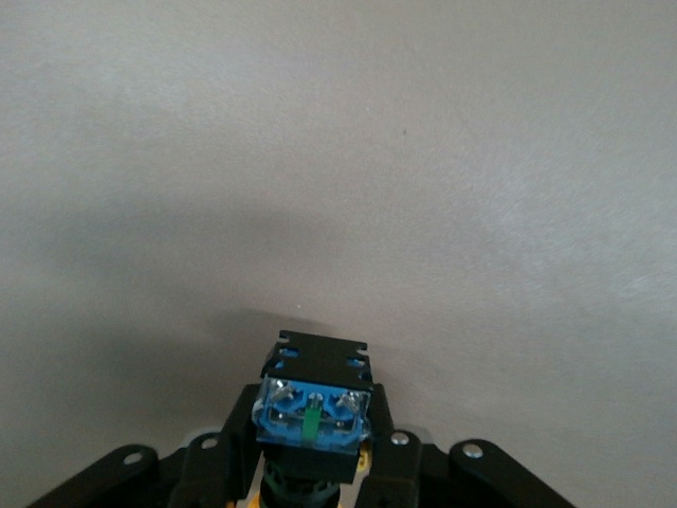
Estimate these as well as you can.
Where along the depth axis is the spot at pixel <259, 367>, counting from the camera? Measure in cm.
Answer: 18.2
Can you tell how far the spot at pixel <409, 304> is from the camera? Measure in cm.
Answer: 17.6
Give the depth of the spot at pixel <395, 451> relative to the camera. Measure in cm.
Answer: 11.0
From the spot at pixel <395, 451>, how far is the spot at pixel <596, 248>? Measure in cm.
Answer: 12.4
The spot at pixel <297, 470> or the spot at pixel <596, 248>, farther from camera?
Answer: spot at pixel <596, 248>
